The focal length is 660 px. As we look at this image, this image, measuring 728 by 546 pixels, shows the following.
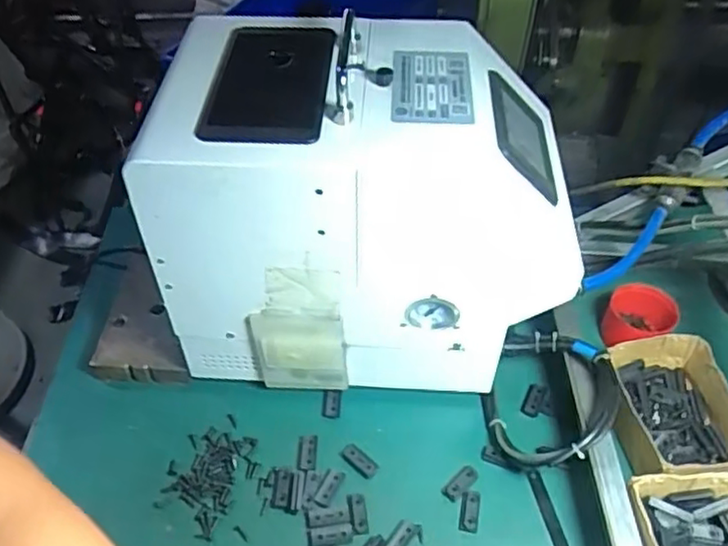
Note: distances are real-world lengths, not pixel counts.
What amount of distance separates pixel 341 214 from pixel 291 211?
3.7 centimetres

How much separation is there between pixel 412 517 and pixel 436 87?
0.365 metres

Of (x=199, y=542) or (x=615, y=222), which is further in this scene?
(x=615, y=222)

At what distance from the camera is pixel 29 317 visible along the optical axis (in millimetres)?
1996

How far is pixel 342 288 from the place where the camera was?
0.548m

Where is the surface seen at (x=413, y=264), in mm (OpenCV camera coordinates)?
(39, -6, 529)

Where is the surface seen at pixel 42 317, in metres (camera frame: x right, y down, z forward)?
(-0.974, 0.135, 1.962)

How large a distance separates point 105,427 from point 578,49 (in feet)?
2.630

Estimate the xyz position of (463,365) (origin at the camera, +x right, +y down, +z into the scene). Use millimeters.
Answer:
(93, 87, 621)

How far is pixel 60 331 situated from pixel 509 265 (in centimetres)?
173.2

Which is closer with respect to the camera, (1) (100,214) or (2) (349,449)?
(2) (349,449)

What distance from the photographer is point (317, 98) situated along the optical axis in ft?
1.865

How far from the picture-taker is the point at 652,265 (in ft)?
2.531

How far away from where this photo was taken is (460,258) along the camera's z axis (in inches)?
20.51

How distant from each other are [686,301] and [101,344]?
0.659m

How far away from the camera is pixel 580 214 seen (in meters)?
0.752

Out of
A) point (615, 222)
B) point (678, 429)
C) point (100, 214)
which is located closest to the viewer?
point (678, 429)

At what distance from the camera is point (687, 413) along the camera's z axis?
632 millimetres

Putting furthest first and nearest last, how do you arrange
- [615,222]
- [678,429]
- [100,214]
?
[100,214], [615,222], [678,429]

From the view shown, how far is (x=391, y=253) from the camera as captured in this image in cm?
52.3

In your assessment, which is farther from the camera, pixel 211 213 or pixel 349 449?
pixel 349 449

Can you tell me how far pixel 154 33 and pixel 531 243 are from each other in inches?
88.32

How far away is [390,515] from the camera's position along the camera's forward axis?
572mm
